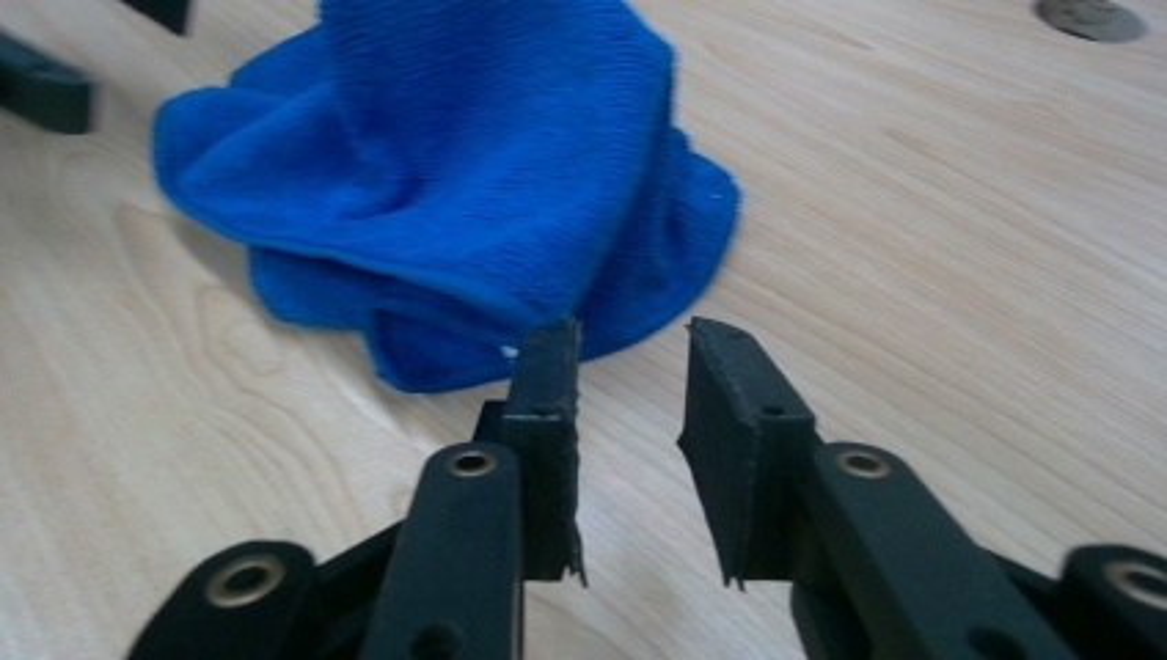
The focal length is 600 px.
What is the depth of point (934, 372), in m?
0.169
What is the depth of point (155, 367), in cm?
16.8
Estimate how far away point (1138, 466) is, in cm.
15.3
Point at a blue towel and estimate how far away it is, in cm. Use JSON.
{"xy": [447, 171], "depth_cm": 16.4}
